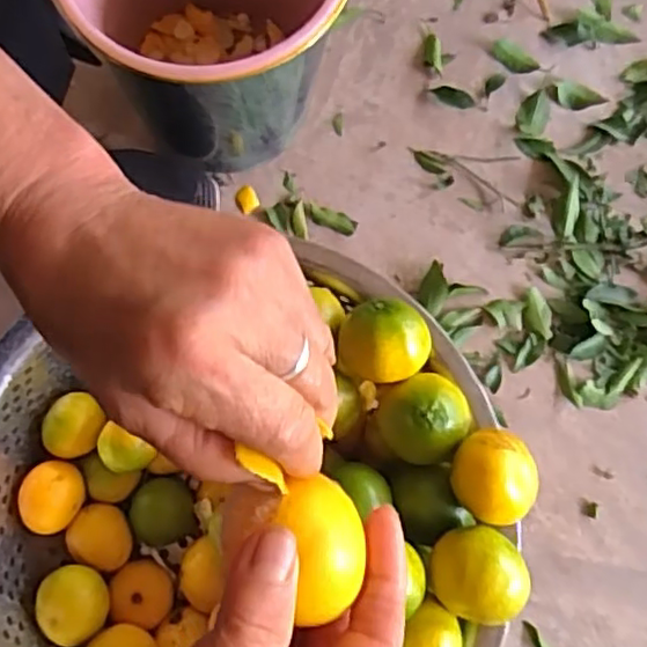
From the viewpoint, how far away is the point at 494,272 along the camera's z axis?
0.720m

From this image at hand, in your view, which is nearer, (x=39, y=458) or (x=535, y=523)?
(x=39, y=458)

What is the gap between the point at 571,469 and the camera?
0.690 meters

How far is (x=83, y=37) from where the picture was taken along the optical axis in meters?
0.474

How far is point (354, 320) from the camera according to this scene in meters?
0.535

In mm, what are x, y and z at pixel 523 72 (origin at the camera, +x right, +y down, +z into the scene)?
(208, -269, 754)

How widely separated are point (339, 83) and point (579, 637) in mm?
560

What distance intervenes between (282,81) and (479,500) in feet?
1.127

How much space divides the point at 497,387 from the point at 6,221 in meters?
0.556

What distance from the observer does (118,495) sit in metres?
0.624

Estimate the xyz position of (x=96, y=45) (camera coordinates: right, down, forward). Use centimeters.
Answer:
(-15.9, -19.5, 47.8)

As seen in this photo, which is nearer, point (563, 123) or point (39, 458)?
point (39, 458)

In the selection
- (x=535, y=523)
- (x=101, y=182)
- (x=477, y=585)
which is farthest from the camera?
(x=535, y=523)

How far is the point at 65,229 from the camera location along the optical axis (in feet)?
0.697

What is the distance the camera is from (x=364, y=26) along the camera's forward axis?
0.747 metres

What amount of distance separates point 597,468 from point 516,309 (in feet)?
0.522

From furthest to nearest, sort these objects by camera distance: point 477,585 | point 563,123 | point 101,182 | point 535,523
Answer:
1. point 563,123
2. point 535,523
3. point 477,585
4. point 101,182

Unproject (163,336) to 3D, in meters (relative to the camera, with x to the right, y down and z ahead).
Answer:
(-0.043, 0.002, 0.190)

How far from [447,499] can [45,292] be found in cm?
39.9

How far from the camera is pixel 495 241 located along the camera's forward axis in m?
0.724

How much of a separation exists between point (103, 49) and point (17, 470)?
1.137ft

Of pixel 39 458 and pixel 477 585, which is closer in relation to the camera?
pixel 477 585

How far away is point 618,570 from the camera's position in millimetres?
680
